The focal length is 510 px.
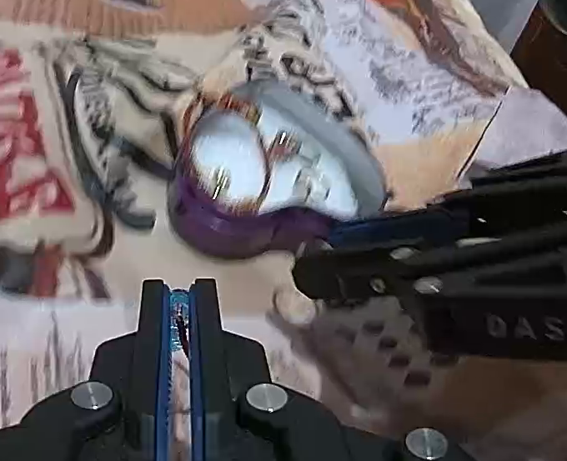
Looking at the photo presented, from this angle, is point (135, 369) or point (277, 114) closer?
point (135, 369)

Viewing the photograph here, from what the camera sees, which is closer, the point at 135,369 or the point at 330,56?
the point at 135,369

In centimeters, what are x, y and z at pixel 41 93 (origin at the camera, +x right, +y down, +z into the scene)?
(-12.0, -6.8, 23.0)

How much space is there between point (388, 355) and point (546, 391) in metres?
0.072

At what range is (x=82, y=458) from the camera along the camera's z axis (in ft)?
0.232

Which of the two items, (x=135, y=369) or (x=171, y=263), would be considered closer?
(x=135, y=369)

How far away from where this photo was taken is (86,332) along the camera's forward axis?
171 mm

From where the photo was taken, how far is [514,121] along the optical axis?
39.0 centimetres

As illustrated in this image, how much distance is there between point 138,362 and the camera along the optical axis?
0.090m

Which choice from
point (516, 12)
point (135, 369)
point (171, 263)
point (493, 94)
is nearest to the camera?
point (135, 369)

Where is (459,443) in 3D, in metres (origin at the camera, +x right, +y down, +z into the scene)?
(0.068, 0.079, 0.172)

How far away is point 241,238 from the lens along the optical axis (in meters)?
0.222

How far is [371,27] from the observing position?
1.447 feet

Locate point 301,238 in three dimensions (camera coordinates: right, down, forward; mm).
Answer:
(8, 3, 231)

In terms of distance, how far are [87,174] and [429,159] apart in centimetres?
20.6

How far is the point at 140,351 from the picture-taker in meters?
0.093

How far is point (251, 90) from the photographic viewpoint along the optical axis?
0.266 meters

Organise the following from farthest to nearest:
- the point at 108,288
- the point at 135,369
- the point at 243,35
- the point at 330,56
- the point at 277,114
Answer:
the point at 330,56
the point at 243,35
the point at 277,114
the point at 108,288
the point at 135,369

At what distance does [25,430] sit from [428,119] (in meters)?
0.331

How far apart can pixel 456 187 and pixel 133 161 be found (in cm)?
17.9

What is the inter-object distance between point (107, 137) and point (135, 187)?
3.0cm

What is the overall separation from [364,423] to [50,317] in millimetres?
125

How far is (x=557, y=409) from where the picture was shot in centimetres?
17.5
